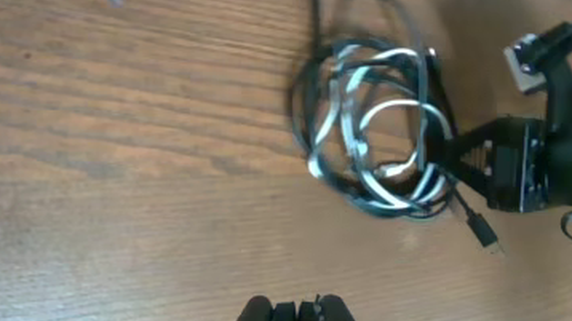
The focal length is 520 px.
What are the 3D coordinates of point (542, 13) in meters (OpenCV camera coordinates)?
(0.283, -0.162, 0.559)

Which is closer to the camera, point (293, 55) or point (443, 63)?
point (293, 55)

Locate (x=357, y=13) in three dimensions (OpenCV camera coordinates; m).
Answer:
(0.059, -0.121, 0.421)

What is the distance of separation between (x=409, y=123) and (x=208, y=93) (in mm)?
188

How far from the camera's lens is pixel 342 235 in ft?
1.341

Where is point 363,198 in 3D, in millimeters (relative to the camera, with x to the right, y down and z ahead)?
(62, 30, 416)

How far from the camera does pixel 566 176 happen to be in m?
0.340

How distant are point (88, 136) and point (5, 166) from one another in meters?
0.047

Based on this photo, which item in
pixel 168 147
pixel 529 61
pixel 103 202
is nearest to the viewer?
pixel 103 202

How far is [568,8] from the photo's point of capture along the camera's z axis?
586mm

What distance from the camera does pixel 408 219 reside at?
0.445 metres

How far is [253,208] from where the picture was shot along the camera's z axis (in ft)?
1.206

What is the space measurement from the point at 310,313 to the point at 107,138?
26.0 cm

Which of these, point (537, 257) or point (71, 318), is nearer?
point (71, 318)

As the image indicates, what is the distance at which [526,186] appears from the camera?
34.6 centimetres

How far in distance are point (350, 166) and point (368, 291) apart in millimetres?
101

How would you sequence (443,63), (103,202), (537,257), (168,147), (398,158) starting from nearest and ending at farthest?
(103,202) < (168,147) < (398,158) < (443,63) < (537,257)

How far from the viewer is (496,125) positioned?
0.369 m

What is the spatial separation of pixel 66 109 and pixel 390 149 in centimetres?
25.4

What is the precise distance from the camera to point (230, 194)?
1.178 ft

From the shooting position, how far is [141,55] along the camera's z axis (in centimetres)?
32.9

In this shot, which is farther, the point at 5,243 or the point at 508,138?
the point at 508,138

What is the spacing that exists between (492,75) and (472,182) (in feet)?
0.550
